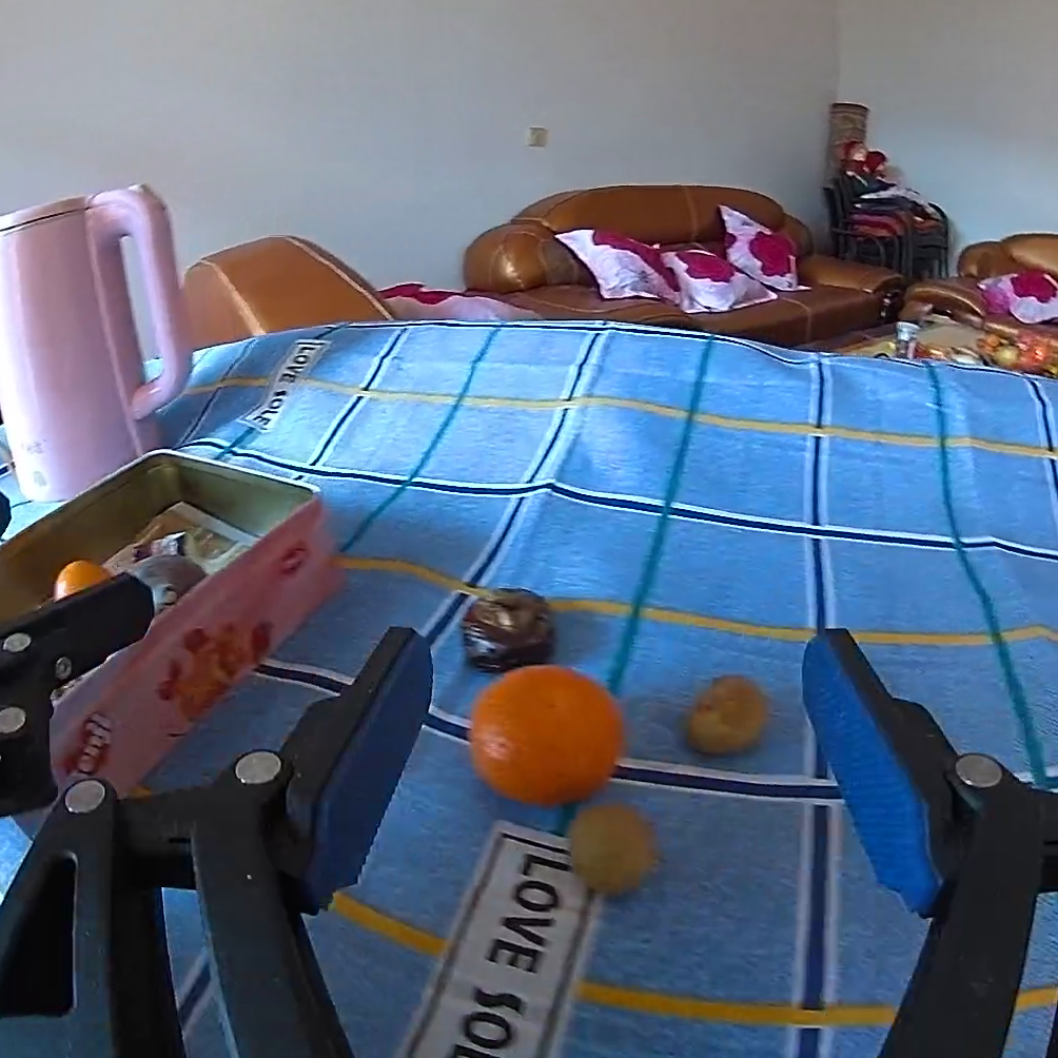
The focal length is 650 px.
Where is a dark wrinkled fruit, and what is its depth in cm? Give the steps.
Position in the image: (509, 629)
Opposite edges: (461, 630), (554, 630)
Size in the image = 554 − 461 = 93 px
Real size ≈ 3.6 cm
Depth = focal length × real size ÷ size in the image = 650 × 3.6 ÷ 93 = 25.2 cm
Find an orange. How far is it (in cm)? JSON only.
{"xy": [546, 732], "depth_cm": 17.5}
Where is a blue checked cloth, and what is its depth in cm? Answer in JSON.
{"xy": [818, 501], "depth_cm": 34.1}
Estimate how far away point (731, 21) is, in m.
3.071
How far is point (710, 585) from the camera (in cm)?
28.5
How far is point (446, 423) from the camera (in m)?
0.414
